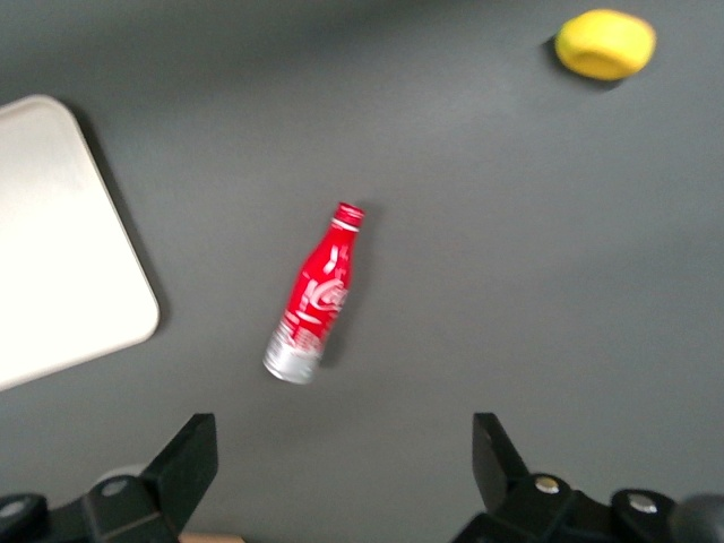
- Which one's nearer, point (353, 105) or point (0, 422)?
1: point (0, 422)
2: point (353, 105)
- 2
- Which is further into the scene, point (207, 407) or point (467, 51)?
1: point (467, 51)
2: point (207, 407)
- 2
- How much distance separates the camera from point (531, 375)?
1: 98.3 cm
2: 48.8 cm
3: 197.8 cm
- 2
